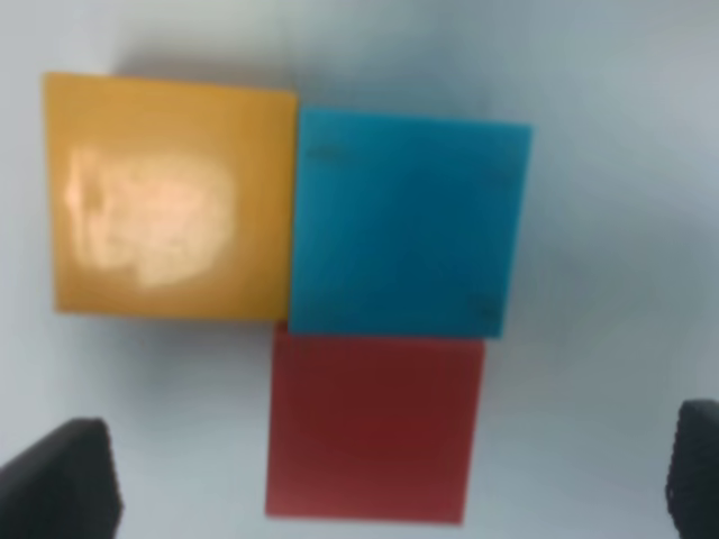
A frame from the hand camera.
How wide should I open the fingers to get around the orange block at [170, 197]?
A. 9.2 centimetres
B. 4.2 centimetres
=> B
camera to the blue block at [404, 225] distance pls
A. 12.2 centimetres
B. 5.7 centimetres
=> A
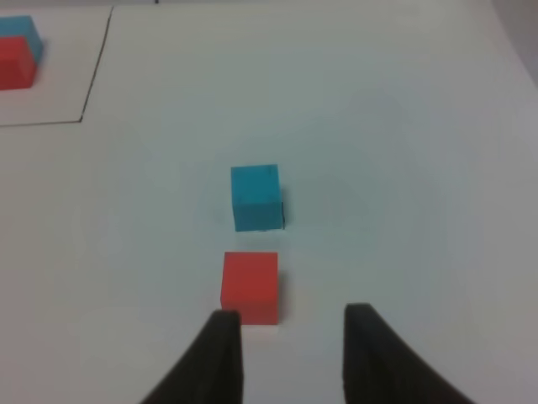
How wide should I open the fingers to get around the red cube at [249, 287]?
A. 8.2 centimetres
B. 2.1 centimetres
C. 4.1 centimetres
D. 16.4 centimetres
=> C
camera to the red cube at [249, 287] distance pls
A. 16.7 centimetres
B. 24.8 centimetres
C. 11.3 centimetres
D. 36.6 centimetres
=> D
